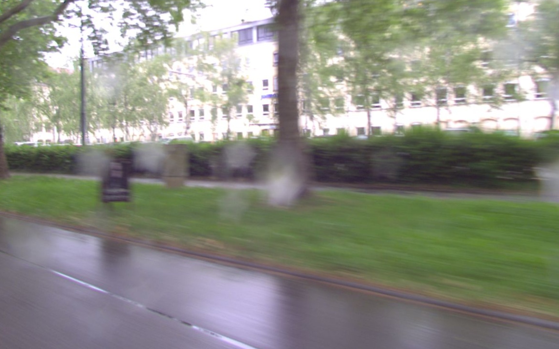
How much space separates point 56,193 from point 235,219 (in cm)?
889

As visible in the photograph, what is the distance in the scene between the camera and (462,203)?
32.4 ft

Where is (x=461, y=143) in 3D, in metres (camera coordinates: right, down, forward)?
(4.75, -0.82, 13.07)

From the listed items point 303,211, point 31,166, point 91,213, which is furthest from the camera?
point 31,166

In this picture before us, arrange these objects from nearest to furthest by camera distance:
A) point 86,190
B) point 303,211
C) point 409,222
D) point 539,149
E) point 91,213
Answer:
point 409,222, point 303,211, point 91,213, point 539,149, point 86,190

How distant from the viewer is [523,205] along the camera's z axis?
369 inches

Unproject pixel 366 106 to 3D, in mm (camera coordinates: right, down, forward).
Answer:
(5540, -4274, 31125)

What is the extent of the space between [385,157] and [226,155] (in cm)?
632

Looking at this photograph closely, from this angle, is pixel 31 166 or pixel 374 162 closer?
pixel 374 162

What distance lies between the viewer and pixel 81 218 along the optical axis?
33.3 feet

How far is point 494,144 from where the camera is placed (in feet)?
42.1

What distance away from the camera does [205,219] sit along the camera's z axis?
30.7 ft

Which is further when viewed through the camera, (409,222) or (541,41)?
(541,41)

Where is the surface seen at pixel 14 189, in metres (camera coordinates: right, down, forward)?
(-9.87, 0.56, 17.15)

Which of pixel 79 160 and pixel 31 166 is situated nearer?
pixel 79 160

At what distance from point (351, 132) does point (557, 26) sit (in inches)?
568

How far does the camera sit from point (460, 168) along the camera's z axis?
44.7 ft

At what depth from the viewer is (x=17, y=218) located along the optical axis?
11.0 m

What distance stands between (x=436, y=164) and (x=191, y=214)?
22.9 feet

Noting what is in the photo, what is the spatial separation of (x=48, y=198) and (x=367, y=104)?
22.3m

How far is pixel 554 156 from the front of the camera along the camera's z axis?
1200 centimetres

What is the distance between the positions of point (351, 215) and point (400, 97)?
79.2ft

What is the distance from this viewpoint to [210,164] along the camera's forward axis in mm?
18479
